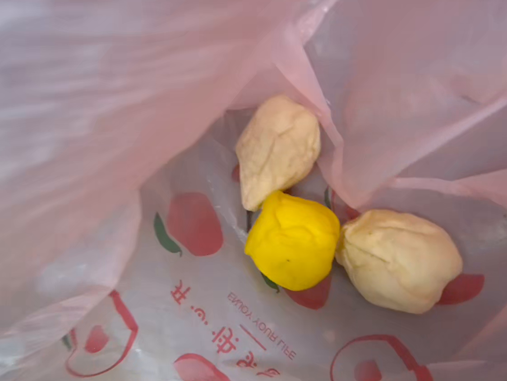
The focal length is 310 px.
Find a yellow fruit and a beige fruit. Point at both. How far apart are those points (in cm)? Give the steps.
Yellow fruit: pixel (295, 229), depth ≈ 21.4 cm
Beige fruit: pixel (280, 139), depth ≈ 23.3 cm
Gap across the image ≈ 6.5 cm
Depth gap = 23.3 − 21.4 = 1.9 cm
Total distance = √(gap across the image² + depth gap²) = √(6.5² + 1.9²) = 6.8 cm
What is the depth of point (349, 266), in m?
0.238
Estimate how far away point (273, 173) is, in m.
0.241
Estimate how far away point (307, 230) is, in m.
0.214
